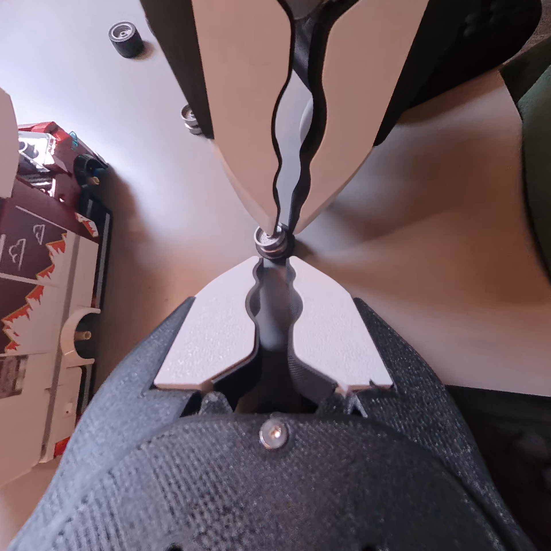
At what distance from the camera does the surface at (543, 288) appear? In m, please. Answer in JSON.
Answer:
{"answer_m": 0.136}
What is the direct line distance between the surface at (433, 118) and the surface at (444, 398)? In m, please. Answer in JSON.
Answer:
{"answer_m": 0.197}
Estimate depth: the surface at (444, 398). In m, please. Answer in JSON.
Answer:
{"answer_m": 0.060}
